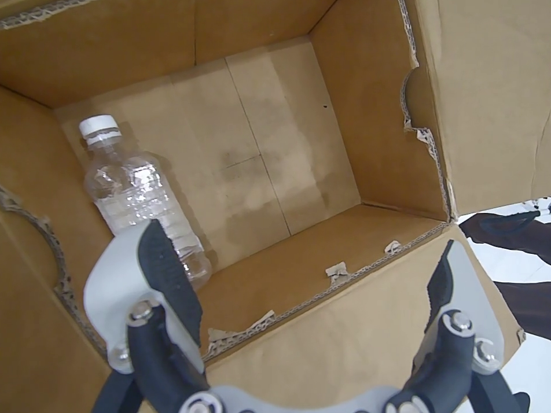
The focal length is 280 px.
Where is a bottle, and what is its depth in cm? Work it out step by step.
Position in the image: (128, 187)
Endpoints: (108, 224), (169, 186)
Size in the image = √((169 − 108)² + (224 − 186)²) = 72 px
Actual size ≈ 6.6 cm
Distance = focal length × actual size / size in the image = 280 × 6.6 / 72 = 25.7 cm
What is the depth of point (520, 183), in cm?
23.7
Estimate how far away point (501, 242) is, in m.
1.00
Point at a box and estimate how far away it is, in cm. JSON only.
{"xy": [333, 89], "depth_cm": 33.8}
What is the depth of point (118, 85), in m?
0.26
